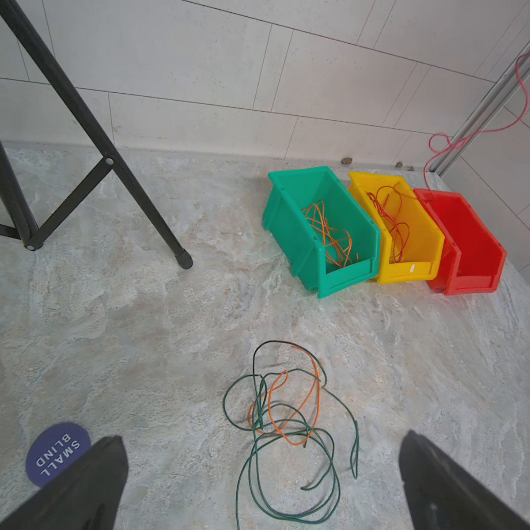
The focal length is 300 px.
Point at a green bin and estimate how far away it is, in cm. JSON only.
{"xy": [301, 186], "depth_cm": 47.1}
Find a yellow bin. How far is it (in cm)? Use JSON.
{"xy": [422, 252], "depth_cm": 49.2}
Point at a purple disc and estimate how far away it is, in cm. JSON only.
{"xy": [62, 442], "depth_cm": 25.8}
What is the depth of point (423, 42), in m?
0.53
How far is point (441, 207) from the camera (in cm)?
56.0
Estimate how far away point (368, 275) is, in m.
0.44
